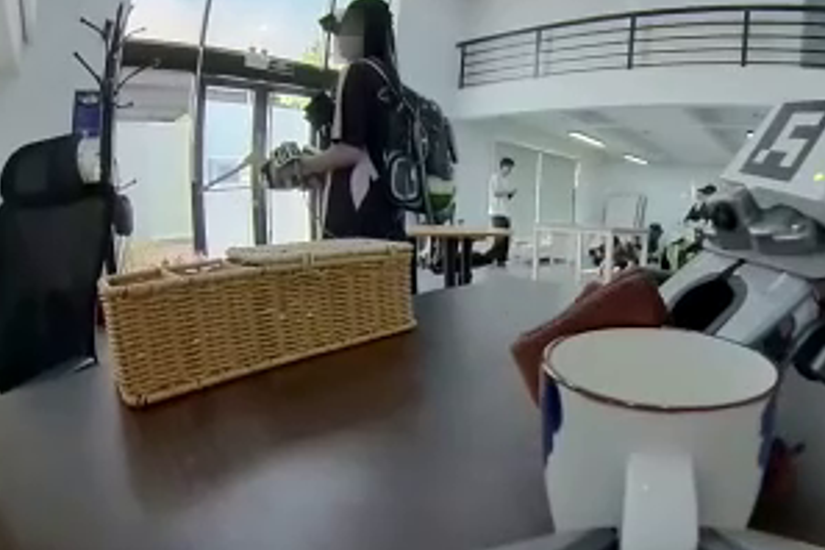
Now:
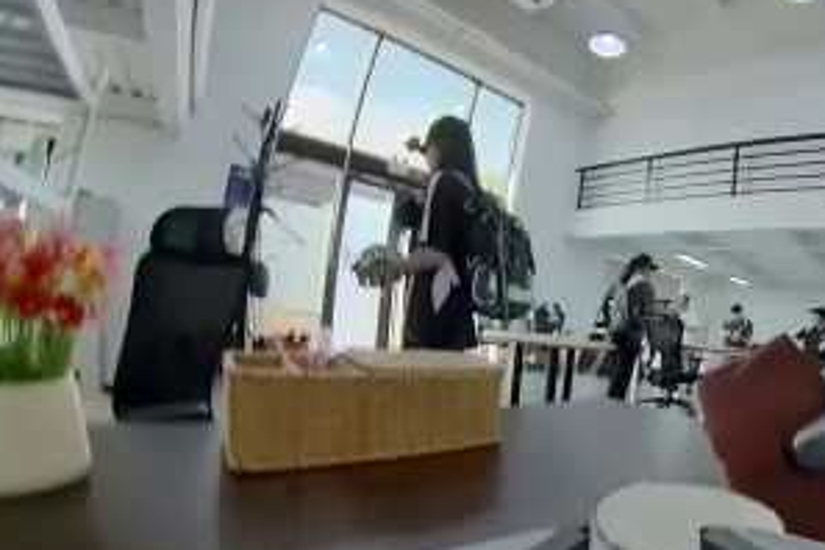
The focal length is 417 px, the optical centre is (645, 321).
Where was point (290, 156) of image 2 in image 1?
[137, 69]
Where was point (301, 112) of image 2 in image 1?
[146, 16]
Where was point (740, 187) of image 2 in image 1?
[636, 60]
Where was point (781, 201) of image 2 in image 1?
[679, 76]
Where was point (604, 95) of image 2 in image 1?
out of view
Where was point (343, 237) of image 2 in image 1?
[204, 149]
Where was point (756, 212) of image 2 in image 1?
[653, 87]
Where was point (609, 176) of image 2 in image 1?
[493, 49]
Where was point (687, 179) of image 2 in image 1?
[579, 51]
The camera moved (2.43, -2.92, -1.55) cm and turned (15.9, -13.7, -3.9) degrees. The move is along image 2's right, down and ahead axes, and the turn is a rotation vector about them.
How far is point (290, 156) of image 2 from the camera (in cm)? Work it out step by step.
In image 1: (137, 69)
Lens distortion: too large to triangulate
Depth: about 448.4 cm
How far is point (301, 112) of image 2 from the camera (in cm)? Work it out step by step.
In image 1: (146, 16)
Lens distortion: too large to triangulate
Depth: about 444.6 cm
